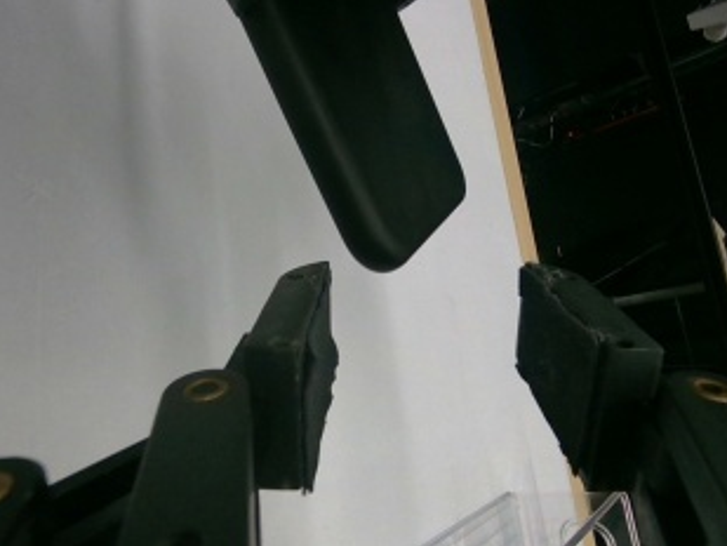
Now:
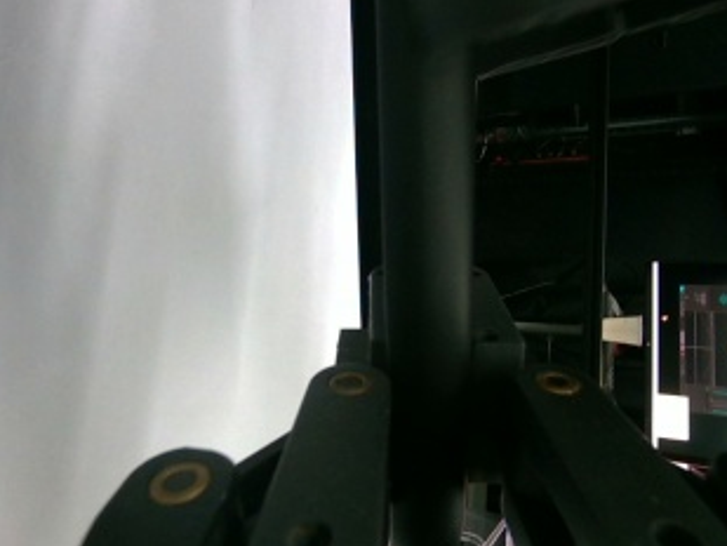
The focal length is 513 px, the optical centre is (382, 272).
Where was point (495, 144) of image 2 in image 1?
[562, 120]
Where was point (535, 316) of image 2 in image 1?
[655, 283]
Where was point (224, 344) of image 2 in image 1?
hidden
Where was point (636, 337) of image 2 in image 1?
out of view
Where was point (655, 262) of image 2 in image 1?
out of view
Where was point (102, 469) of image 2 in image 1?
hidden
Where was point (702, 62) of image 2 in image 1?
out of view
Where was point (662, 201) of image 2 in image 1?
out of view
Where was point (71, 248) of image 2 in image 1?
[118, 328]
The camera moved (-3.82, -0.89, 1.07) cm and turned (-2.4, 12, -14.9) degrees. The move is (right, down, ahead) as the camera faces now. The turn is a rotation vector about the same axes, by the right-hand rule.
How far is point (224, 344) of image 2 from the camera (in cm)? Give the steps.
Match in image 1: hidden, so can't triangulate
Depth by eye ≈ 18.9 cm
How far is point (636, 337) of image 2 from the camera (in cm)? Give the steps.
Match in image 1: out of view, so can't triangulate
Depth by eye ≈ 126.9 cm
